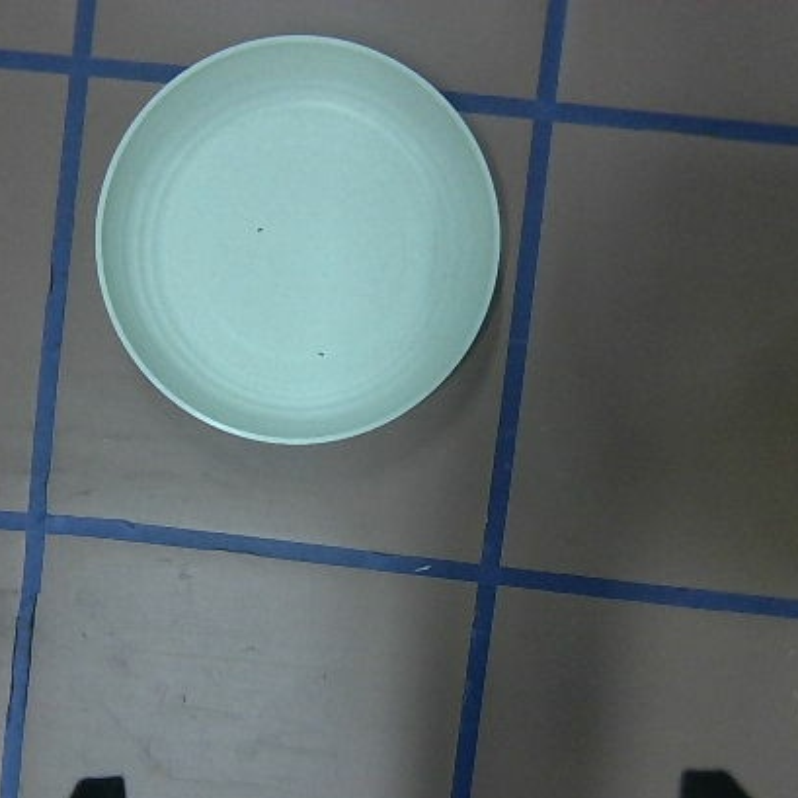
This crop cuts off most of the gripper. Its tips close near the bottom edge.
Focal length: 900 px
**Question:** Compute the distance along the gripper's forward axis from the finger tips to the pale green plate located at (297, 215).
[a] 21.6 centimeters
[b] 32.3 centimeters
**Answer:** b

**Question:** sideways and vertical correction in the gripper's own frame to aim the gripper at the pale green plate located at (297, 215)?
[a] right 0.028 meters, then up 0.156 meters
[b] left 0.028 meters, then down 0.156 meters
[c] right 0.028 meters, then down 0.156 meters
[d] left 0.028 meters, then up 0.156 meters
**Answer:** d

